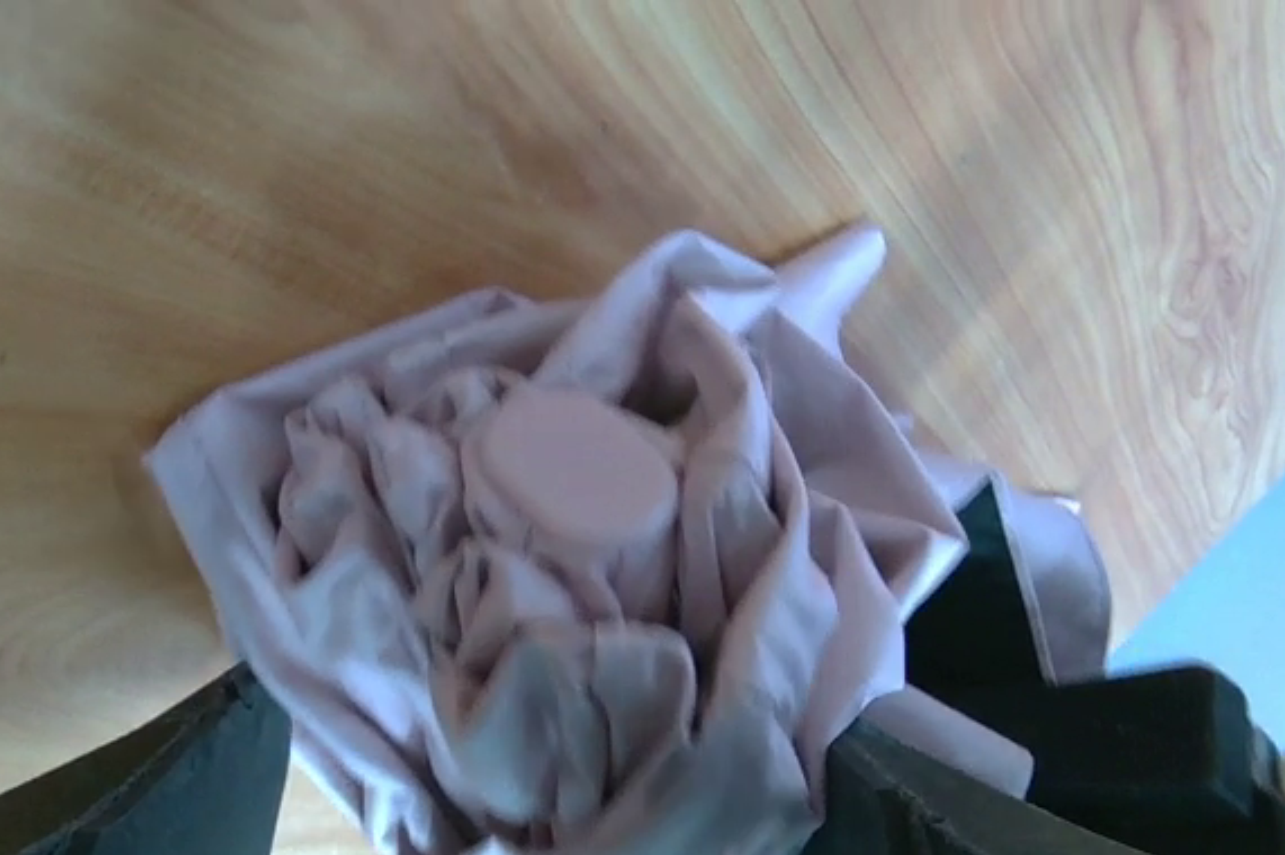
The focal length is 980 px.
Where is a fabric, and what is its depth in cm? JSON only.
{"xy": [572, 529], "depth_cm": 10.1}
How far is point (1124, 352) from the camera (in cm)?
30.4
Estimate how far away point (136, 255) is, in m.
0.10
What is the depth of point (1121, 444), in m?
0.36
